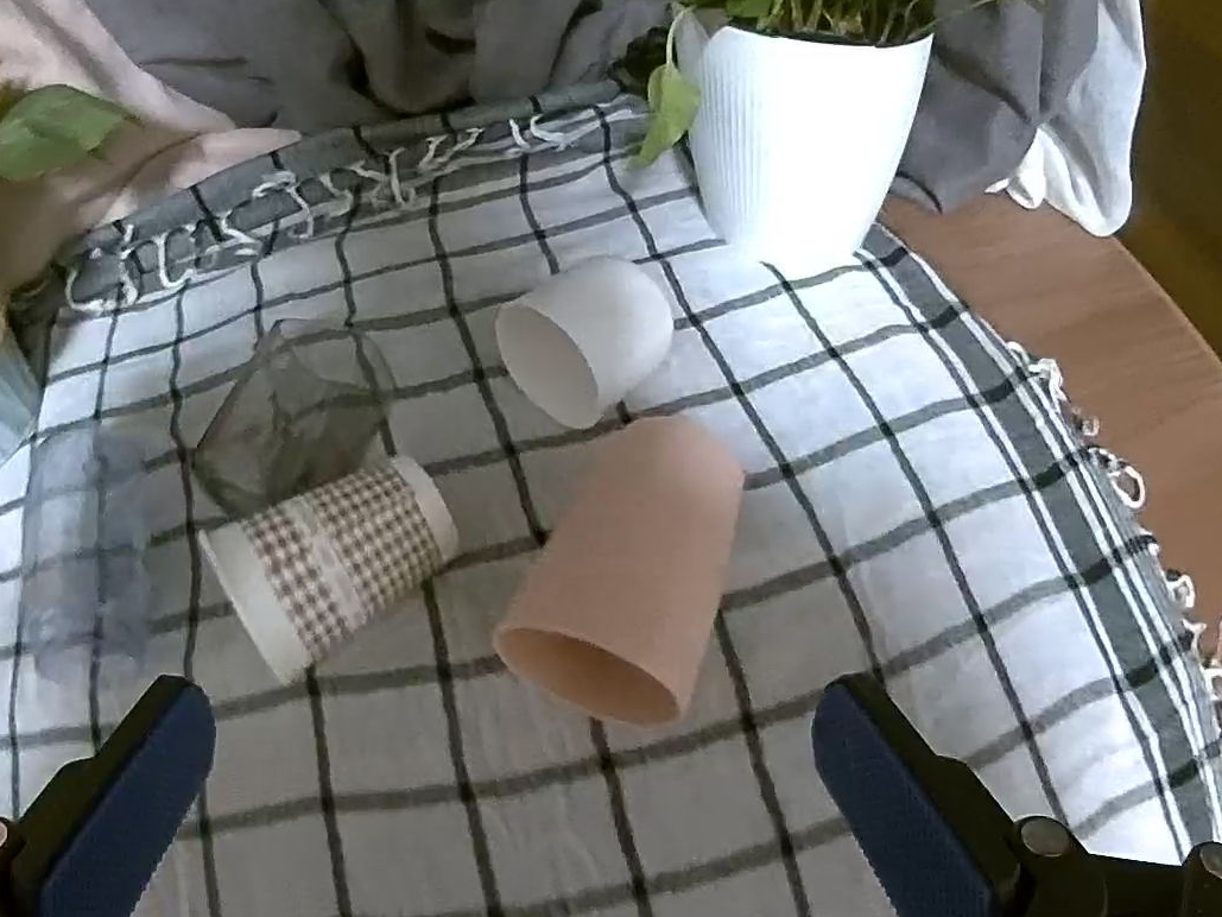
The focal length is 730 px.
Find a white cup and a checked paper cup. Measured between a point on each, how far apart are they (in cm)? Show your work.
White cup: at (586, 351), depth ≈ 30.6 cm
Checked paper cup: at (336, 567), depth ≈ 27.1 cm
Gap in the image plane ≈ 13.1 cm
Depth gap = 30.6 − 27.1 = 3.5 cm
Straight-line distance = √(gap in the image plane² + depth gap²) = √(13.1² + 3.5²) = 13.6 cm
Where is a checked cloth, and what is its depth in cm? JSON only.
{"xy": [502, 903], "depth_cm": 24.2}
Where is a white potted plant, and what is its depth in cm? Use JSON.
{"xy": [811, 131], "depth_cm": 30.6}
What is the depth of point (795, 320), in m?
0.373
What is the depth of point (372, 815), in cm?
26.8
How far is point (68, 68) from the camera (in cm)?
35.8
